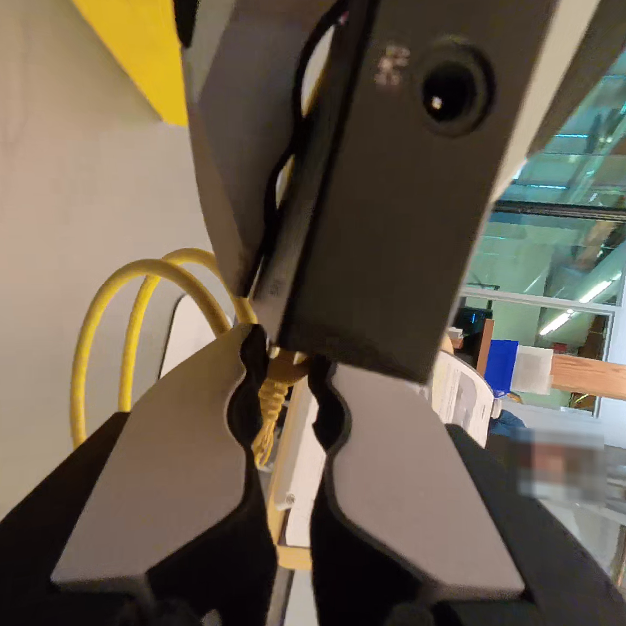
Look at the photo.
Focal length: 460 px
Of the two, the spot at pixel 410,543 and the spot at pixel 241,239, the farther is the spot at pixel 241,239.
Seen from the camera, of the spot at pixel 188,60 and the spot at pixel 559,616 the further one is the spot at pixel 188,60.
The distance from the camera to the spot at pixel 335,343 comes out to 6.2 centimetres.
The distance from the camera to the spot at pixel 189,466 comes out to 7.6 centimetres.
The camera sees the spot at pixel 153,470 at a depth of 7.5 centimetres.
